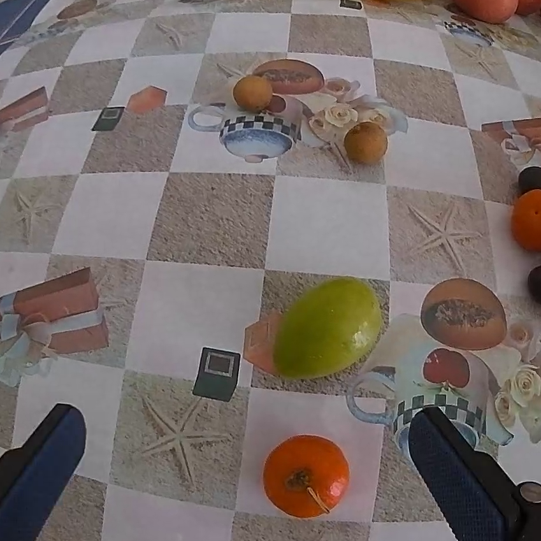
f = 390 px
Q: Suppose I rotate this shot 90° counterclockwise to make it portrait. Will the orange @ (540, 213) sit lower or higher in the frame than the small brown fruit @ (253, 92)?
A: higher
Q: After a horizontal flip of the picture, which one should I tell a viewer is the rightmost, the small brown fruit @ (253, 92) or the orange @ (540, 213)?
A: the small brown fruit
Q: If pixel rows were numbered from the bottom of the photo upward, which of the green fruit @ (334, 322) or the small brown fruit @ (253, 92) would sit on a lower-numbered row?
A: the green fruit
